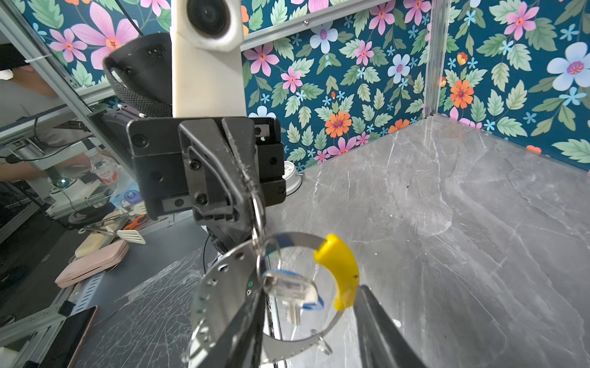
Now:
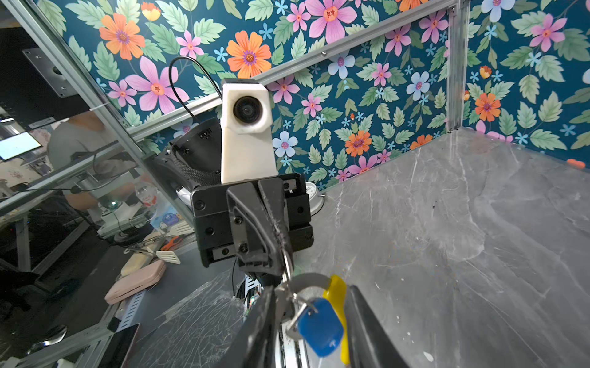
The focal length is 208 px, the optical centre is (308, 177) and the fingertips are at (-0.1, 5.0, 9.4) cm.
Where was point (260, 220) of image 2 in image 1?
[223, 163]
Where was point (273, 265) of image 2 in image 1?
[239, 219]
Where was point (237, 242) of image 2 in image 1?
[194, 192]
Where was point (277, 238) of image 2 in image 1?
[246, 186]
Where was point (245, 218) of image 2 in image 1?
[203, 162]
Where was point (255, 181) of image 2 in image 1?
[218, 118]
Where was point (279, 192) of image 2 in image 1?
[249, 133]
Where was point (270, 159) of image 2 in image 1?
[239, 98]
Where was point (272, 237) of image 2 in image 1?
[239, 184]
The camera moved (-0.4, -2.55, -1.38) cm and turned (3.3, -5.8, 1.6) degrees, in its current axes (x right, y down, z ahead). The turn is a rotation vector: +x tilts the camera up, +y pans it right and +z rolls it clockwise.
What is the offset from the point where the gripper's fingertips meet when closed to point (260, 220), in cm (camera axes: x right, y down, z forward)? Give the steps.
Same point in image 1: (223, 163)
Lens distortion: small, but non-square pixels can throw off triangulation
Estimated depth ≈ 12.9 cm
Right of the camera ≈ -3.0 cm
Down from the camera ≈ 2.5 cm
Offset = (right, down, depth) - fingertips = (-3.0, 2.5, 12.9) - (-0.1, 5.0, 9.4) = (-2.9, -2.5, 3.5) cm
Would the fingertips close on that exact spot? no
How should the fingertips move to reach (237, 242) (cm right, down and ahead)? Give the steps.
Same point in image 1: (194, 192)
Lens distortion: small, but non-square pixels can throw off triangulation
Estimated depth ≈ 16.5 cm
Right of the camera ≈ -5.7 cm
Down from the camera ≈ 4.9 cm
Offset = (right, down, depth) - fingertips = (-5.7, 4.9, 16.5) - (-0.1, 5.0, 9.4) = (-5.6, -0.1, 7.1) cm
Would the fingertips close on that exact spot? no
